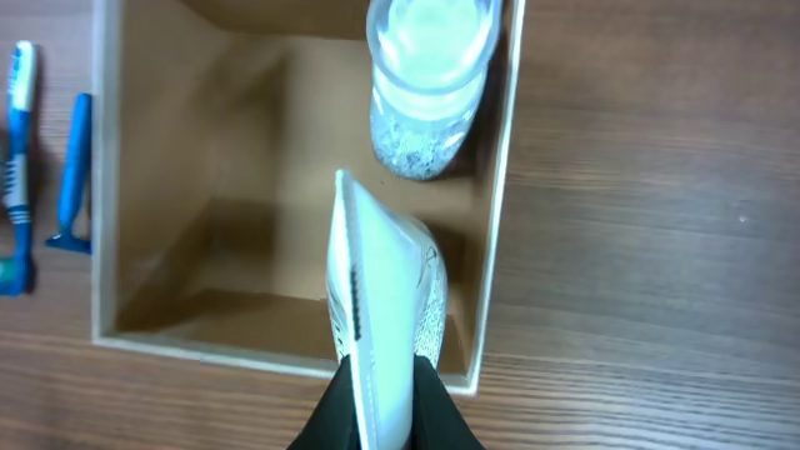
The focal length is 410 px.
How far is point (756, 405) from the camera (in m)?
0.278
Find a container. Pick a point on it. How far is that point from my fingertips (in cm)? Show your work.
Where the fingertips would meet: pixel (395, 372), depth ≈ 9.5 cm
Container: pixel (234, 76), depth ≈ 28.0 cm
Forward = object depth − fingertip depth = 28.0 − 9.5 = 18.5 cm
Right of the fingertips ≈ -11.2 cm
Down from the fingertips ≈ -13.6 cm
Distance = √(forward² + right² + down²) = √(18.5² + (-11.2)² + (-13.6)²) = 25.5 cm
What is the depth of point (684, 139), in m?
0.264
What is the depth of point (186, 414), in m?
0.308
